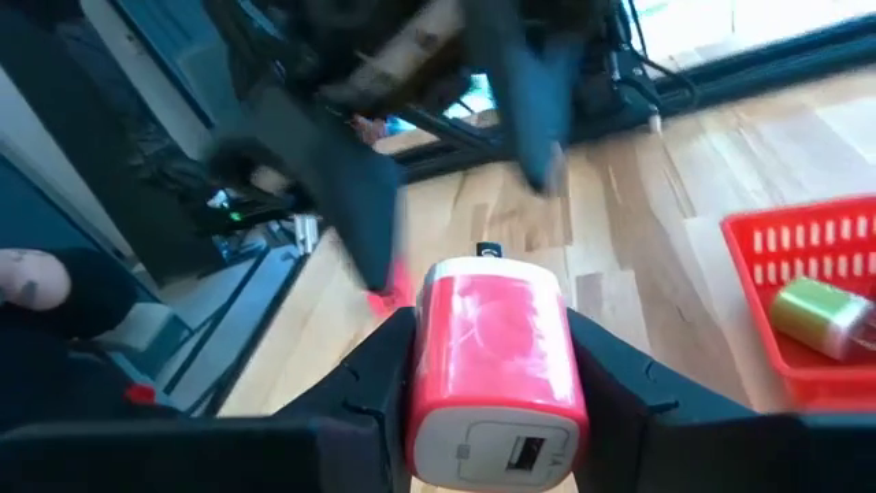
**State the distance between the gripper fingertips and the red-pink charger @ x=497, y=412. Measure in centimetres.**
4.2

